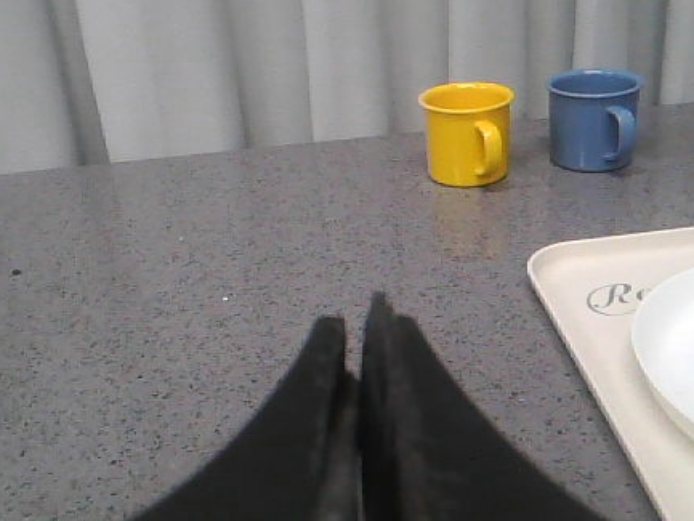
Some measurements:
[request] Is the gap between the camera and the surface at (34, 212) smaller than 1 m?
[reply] Yes.
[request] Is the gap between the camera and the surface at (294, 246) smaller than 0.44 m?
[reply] No.
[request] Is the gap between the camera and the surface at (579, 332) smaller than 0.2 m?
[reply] No.
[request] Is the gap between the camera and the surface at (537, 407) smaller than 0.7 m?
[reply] Yes.
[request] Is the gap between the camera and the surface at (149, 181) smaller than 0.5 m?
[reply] No.
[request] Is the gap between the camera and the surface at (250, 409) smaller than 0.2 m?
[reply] No.
